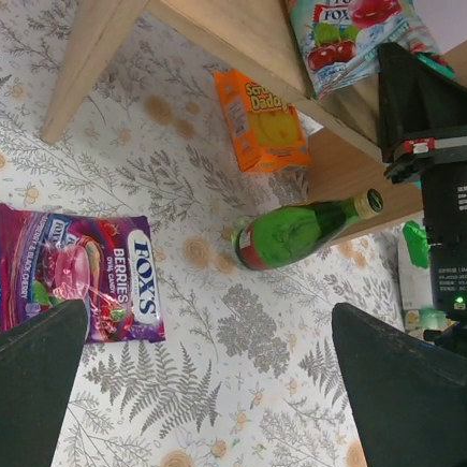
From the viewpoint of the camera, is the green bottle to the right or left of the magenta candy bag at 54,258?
right
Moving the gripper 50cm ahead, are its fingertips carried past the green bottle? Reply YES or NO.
YES
